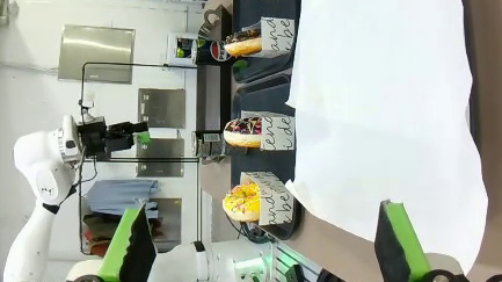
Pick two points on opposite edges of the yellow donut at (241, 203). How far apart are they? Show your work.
Real size ≈ 5.6 cm
Edge pixels: (241, 185), (241, 221)
Size in the image = 221 − 185 = 36 px
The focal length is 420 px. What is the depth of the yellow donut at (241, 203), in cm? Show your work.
Depth = focal length × real size / size in the image = 420 × 5.6 / 36 = 65.3 cm
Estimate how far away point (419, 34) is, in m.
0.336
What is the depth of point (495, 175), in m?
0.275
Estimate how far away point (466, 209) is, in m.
0.268
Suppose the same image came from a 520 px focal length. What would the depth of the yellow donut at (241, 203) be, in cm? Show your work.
Depth = focal length × real size / size in the image = 520 × 5.6 / 36 = 80.9 cm
